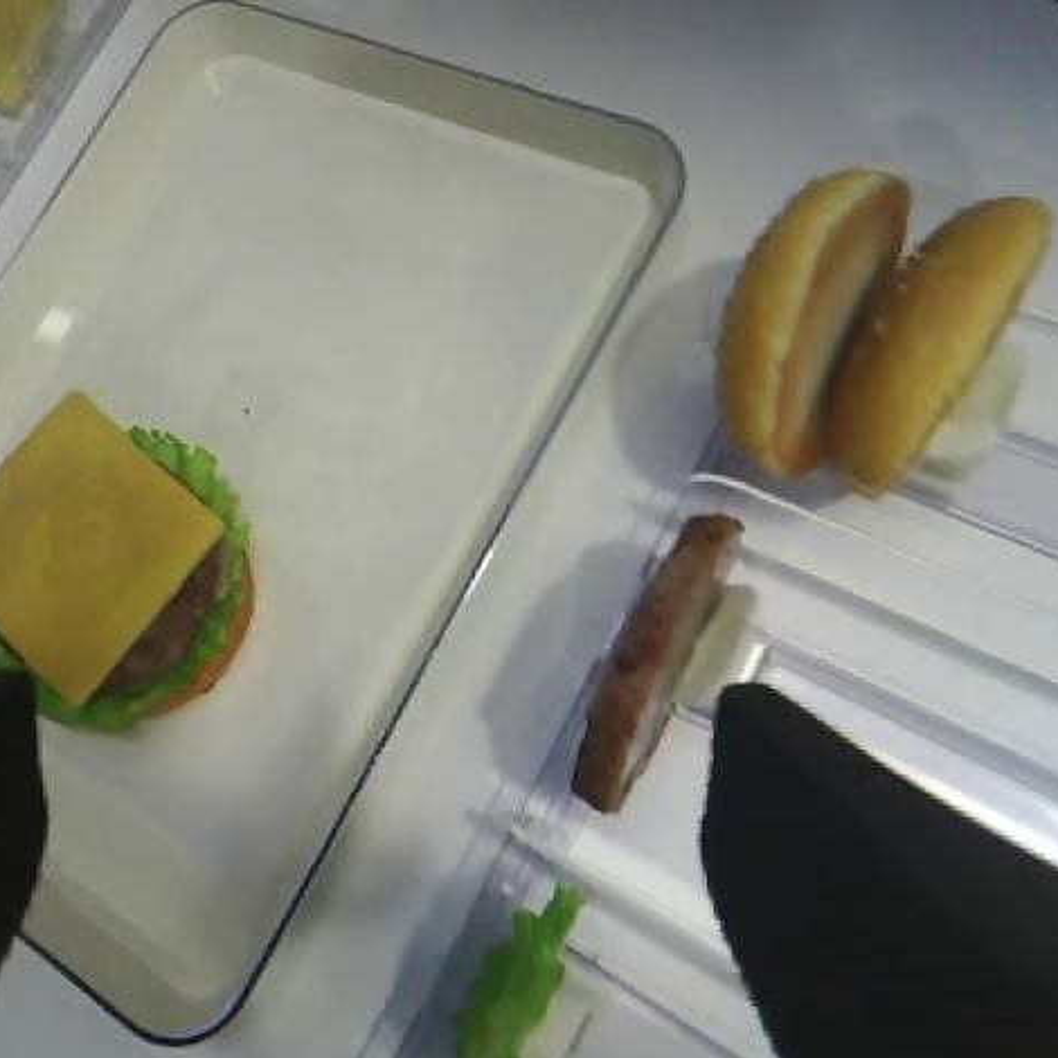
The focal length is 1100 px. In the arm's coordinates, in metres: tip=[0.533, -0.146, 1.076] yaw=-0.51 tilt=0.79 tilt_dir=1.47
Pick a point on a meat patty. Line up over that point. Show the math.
Meat patty: at (167, 640)
Spot straight below the gripper: (680, 833)
Gap right in the picture ≈ -0.166 m
Gap up in the picture ≈ 0.064 m
Picture right, in the arm's axes = (cos(yaw), sin(yaw)) = (cos(-0.51), sin(-0.51)) = (0.873, -0.488)
Picture up, in the arm's axes = (-sin(yaw), cos(yaw)) = (0.488, 0.873)
Move = gap right × picture right + gap up × picture up = -0.166 × (0.873, -0.488) + 0.064 × (0.488, 0.873) = (-0.114, 0.137) m
Goal = tip + move = (0.533, -0.146) + (-0.114, 0.137) = (0.419, -0.009) m
Length of the move = √((-0.114)² + 0.137²) = 0.178 m
Lined up before moving (within 0.02 m)? 0.178 ≥ 0.02, so no
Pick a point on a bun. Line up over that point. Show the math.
Bun: at (818, 264)
Spot straight below the gripper: (680, 833)
Gap right in the picture ≈ 0.060 m
Gap up in the picture ≈ 0.146 m
Picture right, in the arm's axes = (cos(yaw), sin(yaw)) = (cos(-0.51), sin(-0.51)) = (0.873, -0.488)
Picture up, in the arm's axes = (-sin(yaw), cos(yaw)) = (0.488, 0.873)
Move = gap right × picture right + gap up × picture up = 0.060 × (0.873, -0.488) + 0.146 × (0.488, 0.873) = (0.124, 0.098) m
Goal = tip + move = (0.533, -0.146) + (0.124, 0.098) = (0.657, -0.048) m
Length of the move = √(0.124² + 0.098²) = 0.158 m
Lined up before moving (within 0.02 m)? 0.158 ≥ 0.02, so no
